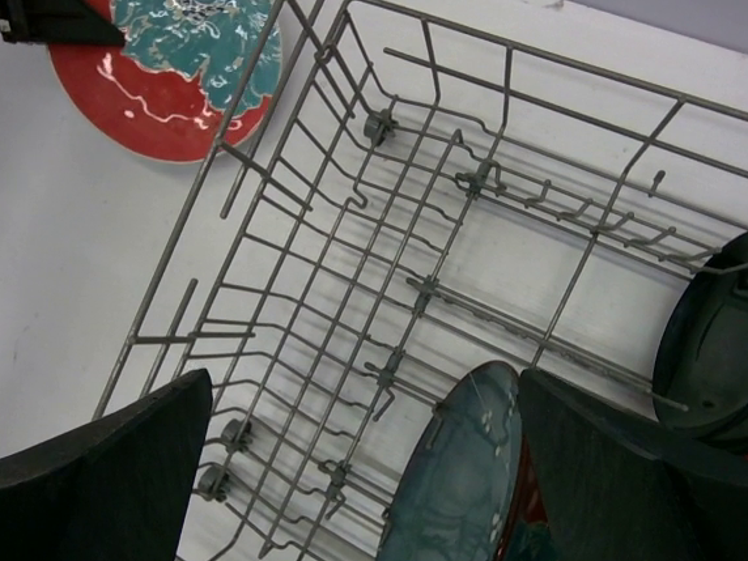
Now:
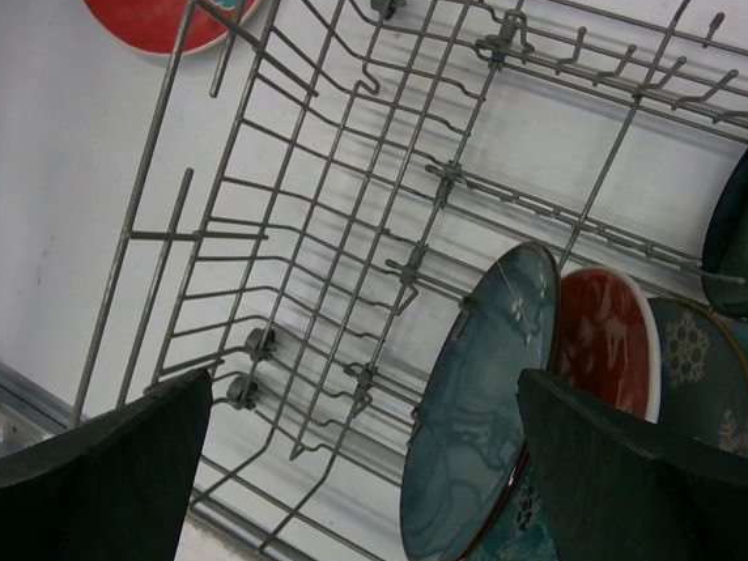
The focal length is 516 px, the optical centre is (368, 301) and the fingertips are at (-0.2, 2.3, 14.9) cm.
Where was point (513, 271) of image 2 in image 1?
[484, 381]
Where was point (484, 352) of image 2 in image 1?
[456, 457]
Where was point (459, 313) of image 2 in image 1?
[432, 417]
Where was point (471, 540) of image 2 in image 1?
out of view
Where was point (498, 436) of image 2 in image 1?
[469, 543]
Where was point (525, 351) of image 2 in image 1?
[494, 463]
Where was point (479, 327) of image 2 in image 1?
[451, 433]
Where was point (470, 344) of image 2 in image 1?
[442, 449]
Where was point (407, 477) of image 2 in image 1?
out of view
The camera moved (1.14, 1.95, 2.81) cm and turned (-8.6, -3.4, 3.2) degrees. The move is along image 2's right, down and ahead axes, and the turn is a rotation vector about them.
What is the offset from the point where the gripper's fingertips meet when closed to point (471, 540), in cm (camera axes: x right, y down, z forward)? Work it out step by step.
Same point in image 1: out of view, so can't triangulate
Depth ≈ 23.5 cm
Right of the camera = (x - centre x) × depth / focal length = (471 - 368) × 23.5 / 516 = 4.7 cm
Down from the camera = (y - centre y) × depth / focal length = (540 - 301) × 23.5 / 516 = 10.9 cm
Offset = (right, down, depth) - fingertips = (4.7, 10.9, 23.5) - (-0.2, 2.3, 14.9) = (4.9, 8.6, 8.6) cm
Would closing now pinch that exact spot? no
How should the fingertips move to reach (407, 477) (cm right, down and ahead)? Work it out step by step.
Same point in image 1: out of view, so can't triangulate
Depth ≈ 35.5 cm
Right of the camera = (x - centre x) × depth / focal length = (407 - 368) × 35.5 / 516 = 2.7 cm
Down from the camera = (y - centre y) × depth / focal length = (477 - 301) × 35.5 / 516 = 12.1 cm
Offset = (right, down, depth) - fingertips = (2.7, 12.1, 35.5) - (-0.2, 2.3, 14.9) = (2.9, 9.8, 20.6) cm
Would closing now pinch that exact spot? no
